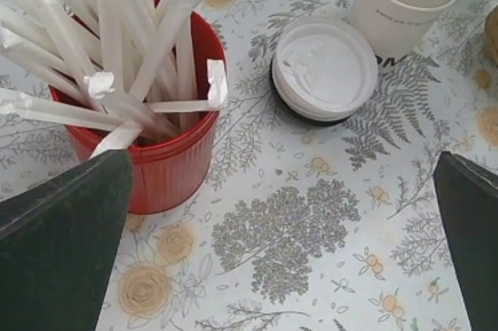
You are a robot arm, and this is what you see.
Operator: Which word wrongly describes where the white lid is relative to the red cup, left or right?
Robot: left
Operator: Which of the white lid or the red cup would a wiper moving upward from the image's bottom border reach sooner?
Robot: the red cup
Operator: Say someone nudges the red cup straight toward the middle of the picture. Would it slide left or right?
Robot: right
